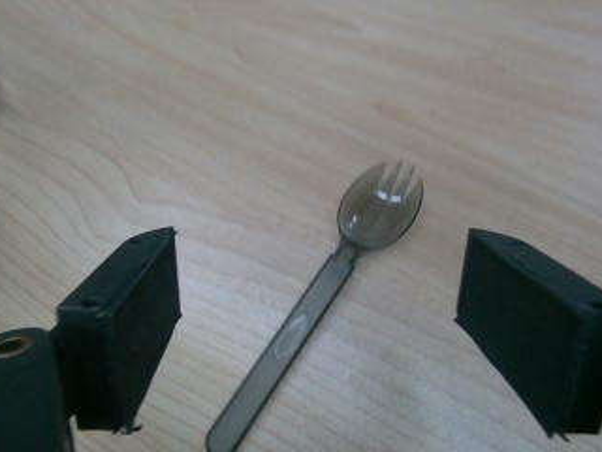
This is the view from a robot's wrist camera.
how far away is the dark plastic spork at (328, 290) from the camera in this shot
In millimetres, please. Somewhere near 165 mm.
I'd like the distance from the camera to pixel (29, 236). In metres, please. 0.183 m or so.
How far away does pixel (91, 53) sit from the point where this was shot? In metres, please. About 0.243 m.
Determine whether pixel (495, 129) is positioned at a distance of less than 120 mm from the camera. No.
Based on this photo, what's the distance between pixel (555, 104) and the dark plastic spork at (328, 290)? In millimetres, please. Best guess: 152 mm.
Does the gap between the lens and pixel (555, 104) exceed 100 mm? Yes.
